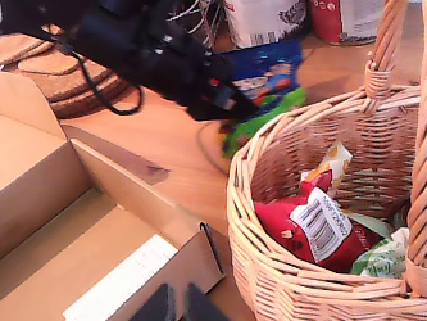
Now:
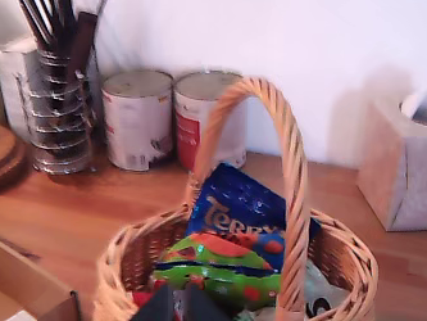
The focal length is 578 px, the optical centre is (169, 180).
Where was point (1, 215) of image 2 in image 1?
[125, 124]
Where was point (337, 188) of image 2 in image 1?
out of view
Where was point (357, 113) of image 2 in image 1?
out of view
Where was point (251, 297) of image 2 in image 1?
hidden
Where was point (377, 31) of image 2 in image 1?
out of view
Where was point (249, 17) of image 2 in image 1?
out of view
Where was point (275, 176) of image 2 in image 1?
out of view
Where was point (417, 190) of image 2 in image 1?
out of view
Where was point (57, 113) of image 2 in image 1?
out of view
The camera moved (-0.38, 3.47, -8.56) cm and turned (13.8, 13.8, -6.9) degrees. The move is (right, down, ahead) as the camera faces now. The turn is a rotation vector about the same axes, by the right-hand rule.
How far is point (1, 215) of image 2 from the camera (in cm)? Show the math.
In image 1: (125, 124)
Lens distortion: small
With the camera's turn undone = (125, 124) rotated by (-13.8, -13.8, 6.9) degrees = (-23, 251)
Disparity in y = 251 - 215 = 36 px
Pixels from centre = 251 - 180 = 71 px
Depth = (focal length × move down - pixels from centre × move ahead) / disparity = (578 × 3.47 - 71 × (-8.56)) / 36 = (2005.66 - (-607.76)) / 36 = 2613.42 / 36 = 72.6 cm
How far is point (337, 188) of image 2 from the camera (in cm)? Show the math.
In image 1: out of view, so can't triangulate
Depth by eye ≈ 75.1 cm
